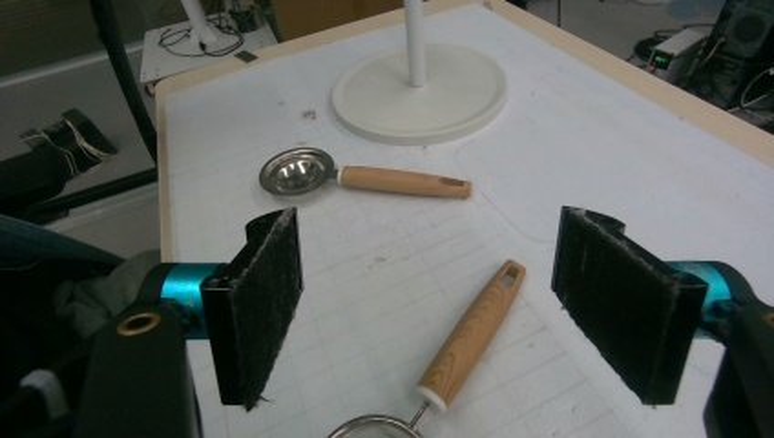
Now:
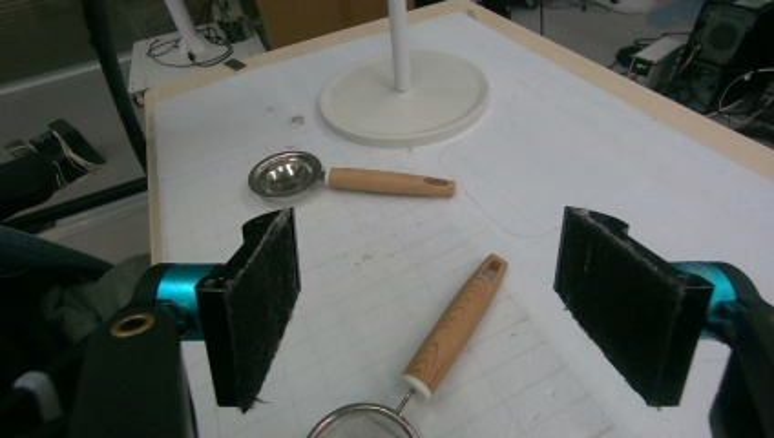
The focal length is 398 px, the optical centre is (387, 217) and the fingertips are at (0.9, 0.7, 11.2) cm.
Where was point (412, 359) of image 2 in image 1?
[427, 369]
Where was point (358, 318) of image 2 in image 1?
[371, 324]
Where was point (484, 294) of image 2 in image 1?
[502, 302]
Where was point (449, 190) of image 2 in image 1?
[465, 191]
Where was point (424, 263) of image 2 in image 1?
[439, 267]
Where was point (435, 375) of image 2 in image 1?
[451, 387]
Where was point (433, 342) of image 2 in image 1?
[449, 352]
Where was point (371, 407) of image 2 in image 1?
[385, 420]
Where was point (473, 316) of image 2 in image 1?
[490, 325]
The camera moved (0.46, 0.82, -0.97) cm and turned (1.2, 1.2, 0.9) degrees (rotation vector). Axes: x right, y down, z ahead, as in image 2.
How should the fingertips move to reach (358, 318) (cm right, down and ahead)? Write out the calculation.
Match in image 1: (371, 324)
Lens distortion: small
Corrected for the turn = (371, 324) rotated by (-1.2, -1.2, -0.9) degrees = (364, 333)
Shift in y = 333 - 318 = 15 px
Pixels from centre = 333 - 217 = 116 px
Depth = (focal length * move down - pixels from centre * move ahead) / shift = (398 * 0.82 - 116 * (-0.97)) / 15 = (326.36 - (-112.52)) / 15 = 438.88 / 15 = 29.3 cm
Right of the camera = (x - centre x) * depth / focal length = (358 - 387) * 29.3 / 398 = -2.1 cm
Down from the camera = (y - centre y) * depth / focal length = (318 - 217) * 29.3 / 398 = 7.4 cm
From the fingertips = (right, down, depth) - fingertips = (-2.1, 7.4, 29.3) - (0.9, 0.7, 11.2) = (-3.0, 6.7, 18.1) cm
Between the fingers? no
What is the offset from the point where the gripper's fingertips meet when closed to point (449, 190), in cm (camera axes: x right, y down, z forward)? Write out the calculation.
Match in image 1: (465, 191)
Lens distortion: small
Corrected for the turn = (465, 191) rotated by (-1.2, -1.2, -0.9) degrees = (456, 198)
Shift in y = 198 - 190 = 8 px, too small to triangulate
Depth ≈ 36.0 cm
Right of the camera = (x - centre x) * depth / focal length = (449 - 387) * 36.0 / 398 = 5.6 cm
Down from the camera = (y - centre y) * depth / focal length = (190 - 217) * 36.0 / 398 = -2.4 cm
From the fingertips = (right, down, depth) - fingertips = (5.6, -2.4, 36.0) - (0.9, 0.7, 11.2) = (4.7, -3.1, 24.8) cm
Between the fingers? no
